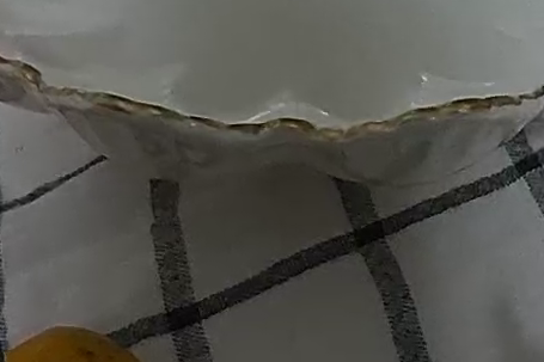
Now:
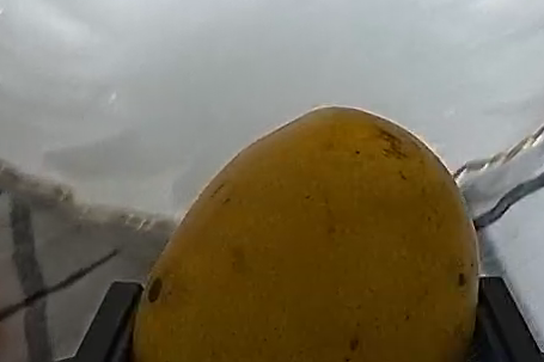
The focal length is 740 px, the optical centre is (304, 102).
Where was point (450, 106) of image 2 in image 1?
[504, 21]
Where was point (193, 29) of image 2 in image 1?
out of view
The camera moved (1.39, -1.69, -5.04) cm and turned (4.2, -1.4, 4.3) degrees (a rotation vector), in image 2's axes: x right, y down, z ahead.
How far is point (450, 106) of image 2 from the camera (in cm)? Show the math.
Match in image 1: (504, 21)
Lens distortion: too large to triangulate
Estimated depth ≈ 29.3 cm
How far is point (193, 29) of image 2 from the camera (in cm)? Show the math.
Match in image 1: out of view, so can't triangulate
Estimated depth ≈ 34.3 cm
